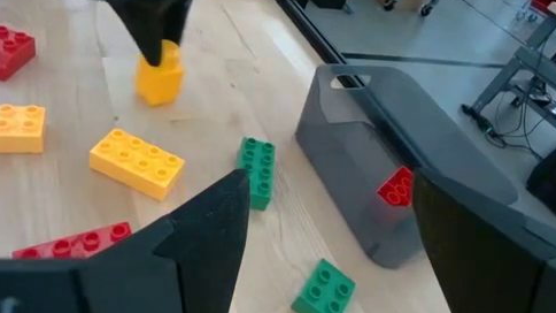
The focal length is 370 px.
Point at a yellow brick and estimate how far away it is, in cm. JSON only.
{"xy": [126, 158], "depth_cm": 28.0}
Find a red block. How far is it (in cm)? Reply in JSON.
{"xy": [1, 52], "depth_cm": 31.1}
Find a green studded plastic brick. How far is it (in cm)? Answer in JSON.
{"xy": [257, 151], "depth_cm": 34.0}
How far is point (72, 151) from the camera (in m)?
0.293
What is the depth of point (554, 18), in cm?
202.1
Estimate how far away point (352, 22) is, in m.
2.958
